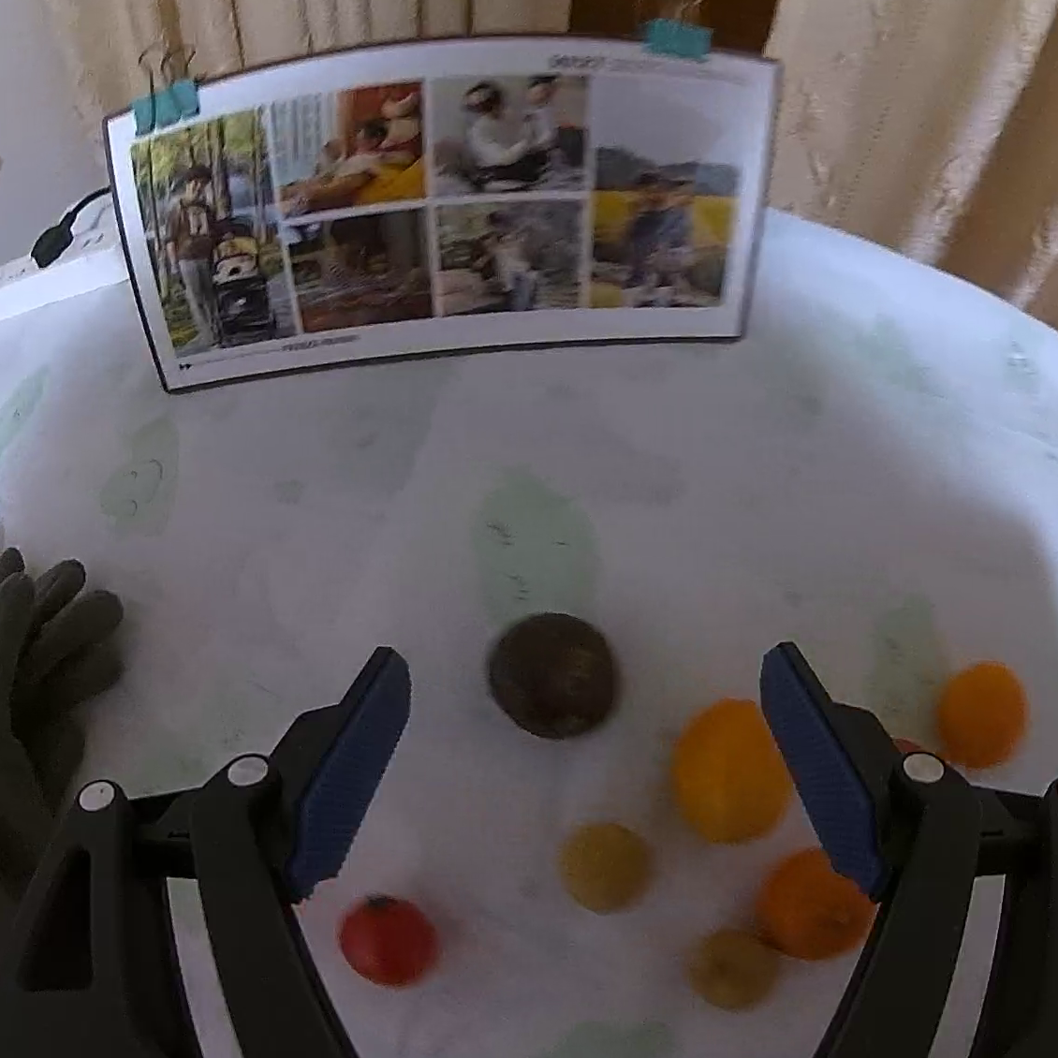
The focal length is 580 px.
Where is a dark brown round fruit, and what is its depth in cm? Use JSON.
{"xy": [551, 670], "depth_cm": 16.1}
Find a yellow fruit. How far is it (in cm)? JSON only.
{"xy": [733, 789], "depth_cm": 14.3}
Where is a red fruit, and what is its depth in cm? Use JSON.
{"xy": [385, 937], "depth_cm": 11.8}
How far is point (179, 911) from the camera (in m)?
0.121
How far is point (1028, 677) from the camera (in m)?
0.196
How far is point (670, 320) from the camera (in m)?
0.266
